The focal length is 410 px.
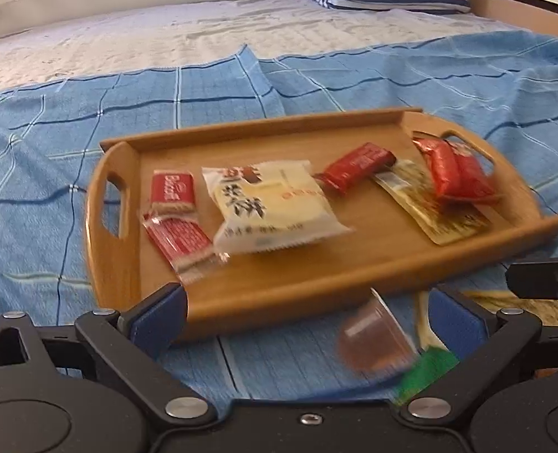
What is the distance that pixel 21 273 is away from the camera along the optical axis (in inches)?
10.57

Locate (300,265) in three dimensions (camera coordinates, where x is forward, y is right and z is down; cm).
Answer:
(28.2, 1.5, 2.7)

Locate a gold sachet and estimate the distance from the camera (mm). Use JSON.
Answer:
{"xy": [435, 206], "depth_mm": 322}

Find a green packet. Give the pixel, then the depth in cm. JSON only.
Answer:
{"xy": [426, 372], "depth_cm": 19.0}

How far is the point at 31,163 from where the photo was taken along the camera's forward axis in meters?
0.377

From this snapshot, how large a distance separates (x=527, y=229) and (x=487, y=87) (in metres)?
0.431

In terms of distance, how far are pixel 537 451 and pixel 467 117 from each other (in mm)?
538

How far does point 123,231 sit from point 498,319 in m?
0.267

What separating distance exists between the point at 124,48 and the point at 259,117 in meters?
0.543

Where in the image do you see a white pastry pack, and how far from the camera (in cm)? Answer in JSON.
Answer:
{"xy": [271, 206], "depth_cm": 28.9}

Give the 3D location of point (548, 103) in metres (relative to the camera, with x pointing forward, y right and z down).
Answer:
(0.547, 0.435, -0.192)

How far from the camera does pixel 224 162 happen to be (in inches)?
15.44

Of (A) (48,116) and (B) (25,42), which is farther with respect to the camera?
(B) (25,42)

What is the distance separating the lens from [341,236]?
30.7cm

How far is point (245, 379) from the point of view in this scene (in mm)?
218

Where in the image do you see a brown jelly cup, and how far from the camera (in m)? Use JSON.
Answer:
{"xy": [374, 337], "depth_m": 0.210}

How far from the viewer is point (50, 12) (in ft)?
4.025

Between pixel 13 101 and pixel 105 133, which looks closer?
pixel 105 133

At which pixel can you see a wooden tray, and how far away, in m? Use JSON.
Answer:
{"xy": [291, 299], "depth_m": 0.236}

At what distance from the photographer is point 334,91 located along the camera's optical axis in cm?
55.3

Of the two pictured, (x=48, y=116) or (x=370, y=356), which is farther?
(x=48, y=116)

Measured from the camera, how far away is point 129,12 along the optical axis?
1269 millimetres
